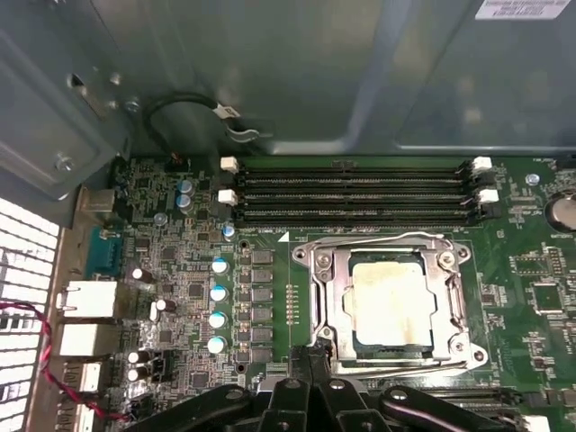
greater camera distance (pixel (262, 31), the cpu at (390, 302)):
the cpu at (390, 302)
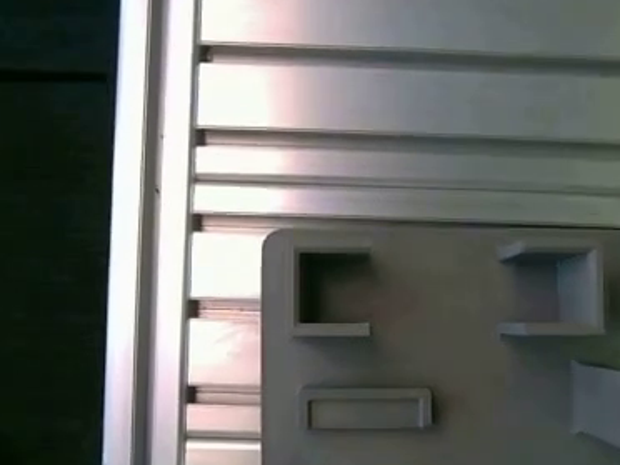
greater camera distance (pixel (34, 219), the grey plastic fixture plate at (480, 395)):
pixel (34, 219)
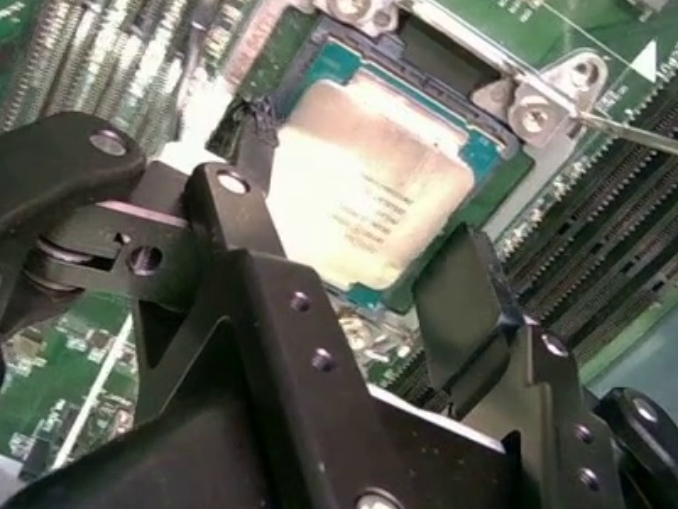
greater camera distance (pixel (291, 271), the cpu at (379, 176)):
the cpu at (379, 176)
